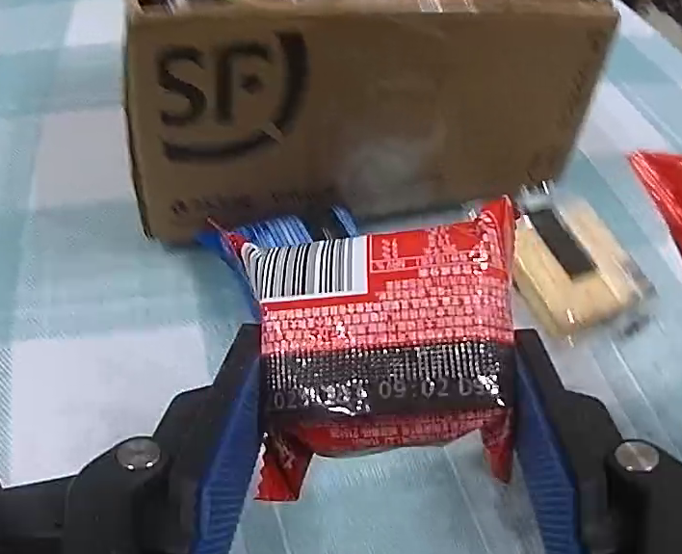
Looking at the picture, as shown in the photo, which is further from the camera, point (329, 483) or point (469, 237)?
point (329, 483)

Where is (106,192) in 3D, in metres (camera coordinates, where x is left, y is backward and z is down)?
(0.132, -0.313, -0.044)

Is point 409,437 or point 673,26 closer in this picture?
point 409,437

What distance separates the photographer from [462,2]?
0.227m

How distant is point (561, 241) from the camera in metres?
0.279

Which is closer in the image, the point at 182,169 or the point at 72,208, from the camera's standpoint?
the point at 182,169

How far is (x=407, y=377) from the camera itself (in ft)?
0.360

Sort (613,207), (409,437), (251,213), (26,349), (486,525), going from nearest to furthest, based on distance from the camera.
(409,437), (486,525), (26,349), (251,213), (613,207)

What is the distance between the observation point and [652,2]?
1.236m

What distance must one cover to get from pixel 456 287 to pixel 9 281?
9.42 inches

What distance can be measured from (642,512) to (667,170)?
120 millimetres

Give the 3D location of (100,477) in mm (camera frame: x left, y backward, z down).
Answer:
(33, -74, 28)

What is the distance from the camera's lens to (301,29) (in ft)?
0.709

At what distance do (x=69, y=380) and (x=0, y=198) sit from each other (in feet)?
0.453

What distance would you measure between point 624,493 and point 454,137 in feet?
0.757

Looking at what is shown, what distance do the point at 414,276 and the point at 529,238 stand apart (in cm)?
17.7

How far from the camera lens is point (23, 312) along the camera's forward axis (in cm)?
25.1

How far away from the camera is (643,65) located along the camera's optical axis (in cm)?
49.1

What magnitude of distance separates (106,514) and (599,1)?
0.293 metres

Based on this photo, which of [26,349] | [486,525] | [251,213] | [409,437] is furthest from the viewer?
[251,213]

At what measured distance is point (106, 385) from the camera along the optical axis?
22.8cm

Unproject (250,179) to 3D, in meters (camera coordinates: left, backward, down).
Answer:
(0.041, -0.267, -0.044)

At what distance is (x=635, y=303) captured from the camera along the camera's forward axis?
265mm
